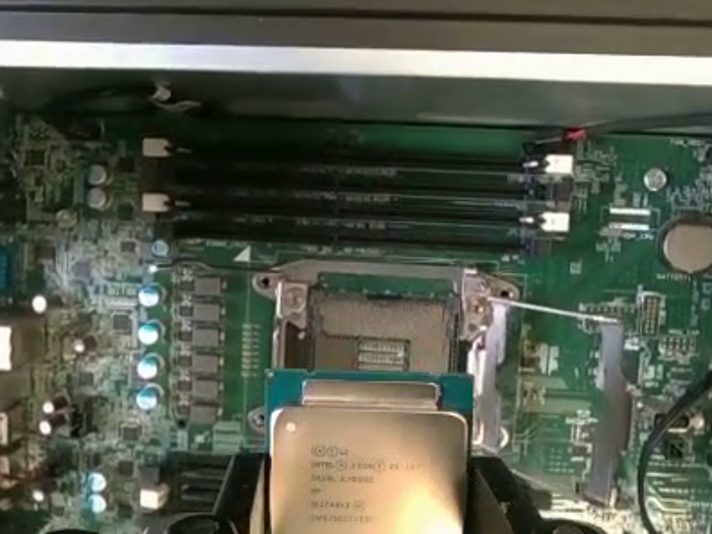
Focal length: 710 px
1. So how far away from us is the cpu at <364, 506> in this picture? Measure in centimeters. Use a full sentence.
The z-distance from the camera to the cpu at <364, 506> is 14 centimetres.
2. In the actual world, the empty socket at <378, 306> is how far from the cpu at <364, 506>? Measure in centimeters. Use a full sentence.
The segment joining the empty socket at <378, 306> and the cpu at <364, 506> has a length of 14 centimetres.
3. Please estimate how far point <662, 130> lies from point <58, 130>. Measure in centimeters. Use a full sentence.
The straight-line distance between point <662, 130> and point <58, 130> is 24 centimetres.
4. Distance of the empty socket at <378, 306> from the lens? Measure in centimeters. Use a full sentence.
Looking through the camera, the empty socket at <378, 306> is about 28 centimetres away.
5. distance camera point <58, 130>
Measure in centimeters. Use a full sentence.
From where the picture was taken, point <58, 130> is about 28 centimetres away.
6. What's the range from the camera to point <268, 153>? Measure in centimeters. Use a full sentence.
The camera is separated from point <268, 153> by 28 centimetres.
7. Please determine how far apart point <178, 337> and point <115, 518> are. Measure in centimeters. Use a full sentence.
distance from point <178, 337> to point <115, 518> is roughly 8 centimetres
